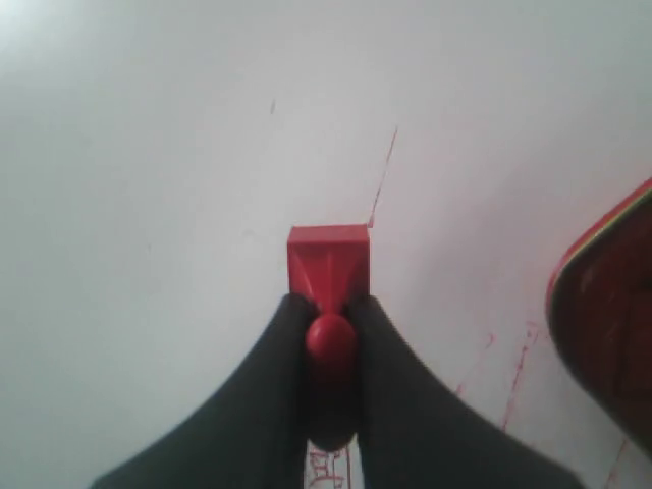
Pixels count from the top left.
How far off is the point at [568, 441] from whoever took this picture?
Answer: Approximately 0.163 m.
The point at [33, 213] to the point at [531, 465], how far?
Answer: Approximately 0.258 m.
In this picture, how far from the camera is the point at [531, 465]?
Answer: Approximately 0.055 m.
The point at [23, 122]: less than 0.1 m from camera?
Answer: No.
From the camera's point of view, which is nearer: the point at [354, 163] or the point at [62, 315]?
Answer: The point at [354, 163].
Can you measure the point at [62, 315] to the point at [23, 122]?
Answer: Approximately 0.099 m.
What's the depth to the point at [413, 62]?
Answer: Approximately 0.183 m.
